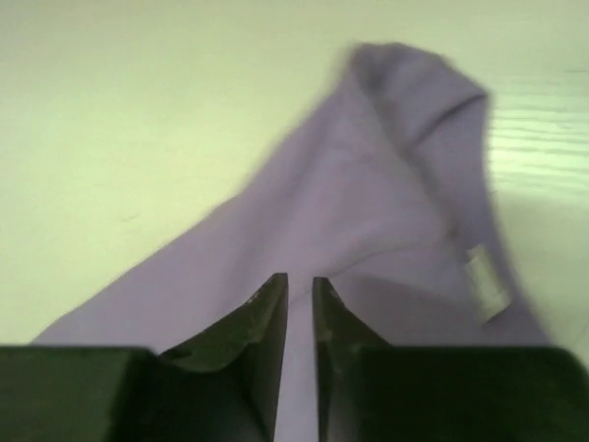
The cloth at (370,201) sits 7.5 inches from the camera.
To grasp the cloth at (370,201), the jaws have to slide right.
